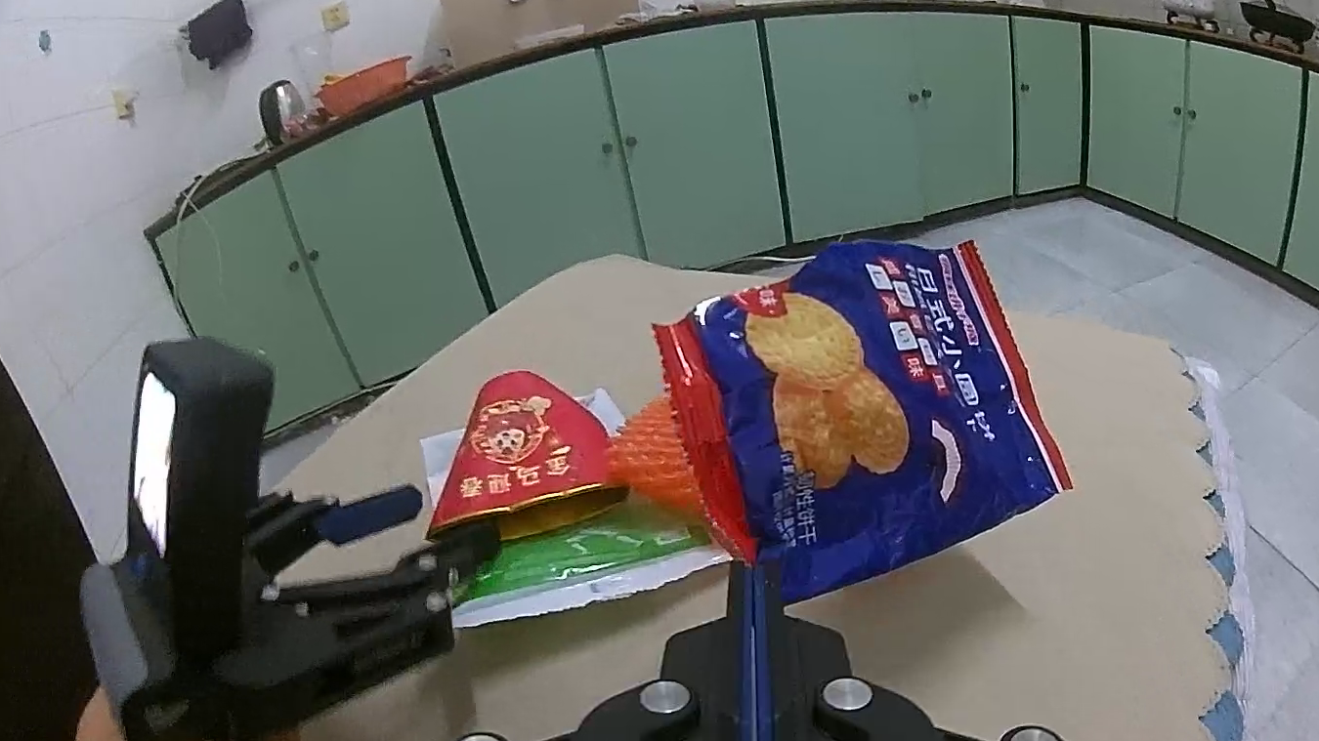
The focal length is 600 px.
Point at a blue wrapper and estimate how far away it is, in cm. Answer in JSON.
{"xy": [860, 425], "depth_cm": 13.9}
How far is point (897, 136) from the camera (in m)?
1.643
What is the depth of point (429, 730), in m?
0.189
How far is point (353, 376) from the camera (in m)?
1.395
